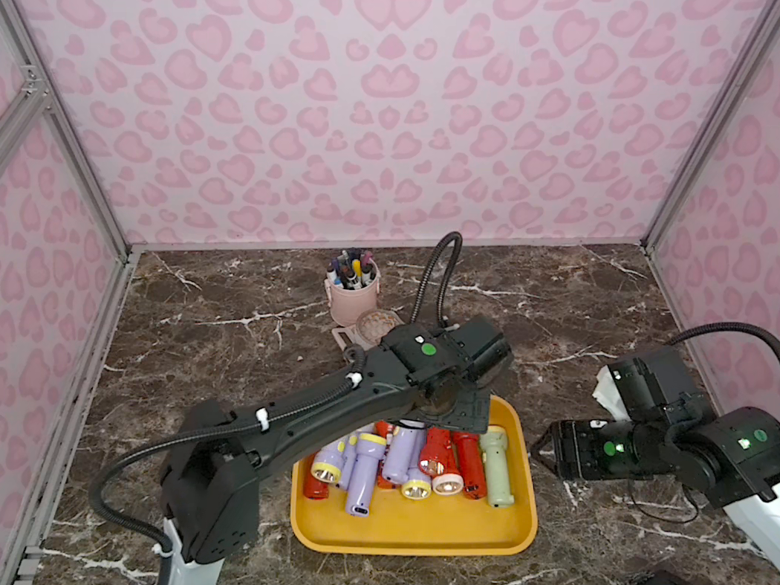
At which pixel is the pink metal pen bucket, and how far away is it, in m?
(350, 308), 1.037 m
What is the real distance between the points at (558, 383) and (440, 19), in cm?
65.9
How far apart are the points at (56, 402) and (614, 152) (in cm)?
117.0
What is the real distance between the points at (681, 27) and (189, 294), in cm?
101.2
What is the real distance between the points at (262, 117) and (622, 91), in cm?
65.2
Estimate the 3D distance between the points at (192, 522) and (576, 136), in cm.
95.6
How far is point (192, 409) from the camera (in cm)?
49.8
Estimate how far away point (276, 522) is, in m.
0.858
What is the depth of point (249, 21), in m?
0.904
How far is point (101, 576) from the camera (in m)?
0.813
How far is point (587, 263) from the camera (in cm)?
119.4
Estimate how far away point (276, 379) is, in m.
1.022
